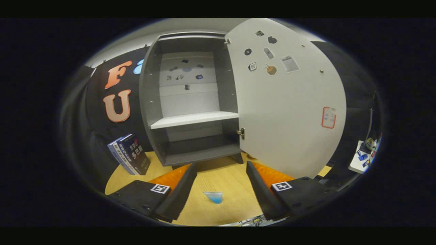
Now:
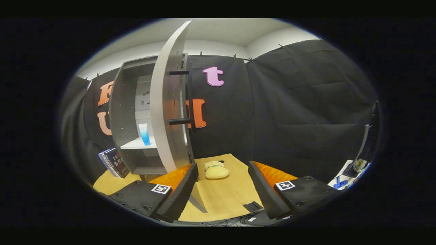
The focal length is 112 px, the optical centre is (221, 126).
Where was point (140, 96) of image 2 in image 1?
[166, 72]
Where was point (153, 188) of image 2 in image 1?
on the gripper
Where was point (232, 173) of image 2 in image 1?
hidden
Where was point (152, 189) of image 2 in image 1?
on the gripper
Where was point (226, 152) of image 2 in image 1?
hidden
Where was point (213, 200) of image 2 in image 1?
hidden
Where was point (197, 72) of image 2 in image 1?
hidden
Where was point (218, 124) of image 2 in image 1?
hidden
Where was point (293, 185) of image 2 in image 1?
on the gripper
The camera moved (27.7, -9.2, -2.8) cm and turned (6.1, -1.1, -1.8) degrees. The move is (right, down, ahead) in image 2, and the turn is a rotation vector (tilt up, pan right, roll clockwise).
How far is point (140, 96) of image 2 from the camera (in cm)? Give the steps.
In image 1: (166, 72)
Lens distortion: too large to triangulate
Estimated depth ≈ 64.7 cm
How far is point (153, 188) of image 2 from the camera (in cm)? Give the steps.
In image 1: it moves with the camera, so can't triangulate
Estimated depth ≈ 6.6 cm
